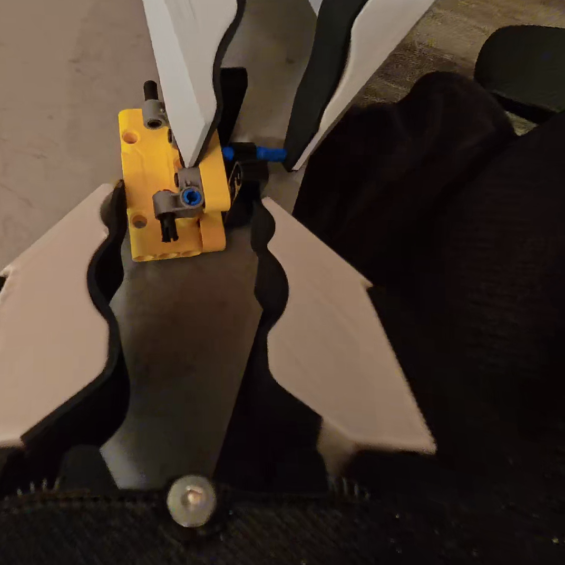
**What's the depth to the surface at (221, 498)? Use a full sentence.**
The estimated depth of the surface at (221, 498) from the camera is 56 mm.

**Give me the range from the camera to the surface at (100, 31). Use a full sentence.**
From where the picture was taken, the surface at (100, 31) is about 152 mm away.

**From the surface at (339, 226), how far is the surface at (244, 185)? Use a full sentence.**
The distance separating the surface at (339, 226) and the surface at (244, 185) is roughly 65 mm.

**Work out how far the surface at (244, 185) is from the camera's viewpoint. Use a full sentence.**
Relative to the camera, the surface at (244, 185) sits at a depth of 131 mm.

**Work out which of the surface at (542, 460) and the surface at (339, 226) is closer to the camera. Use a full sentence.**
Of the surface at (542, 460) and the surface at (339, 226), the one in front from the camera's view is the surface at (542, 460).

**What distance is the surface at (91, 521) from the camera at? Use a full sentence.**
Measured from the camera, the surface at (91, 521) is 50 mm away.

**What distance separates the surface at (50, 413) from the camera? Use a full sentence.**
The surface at (50, 413) lies at roughly 63 mm from the camera.

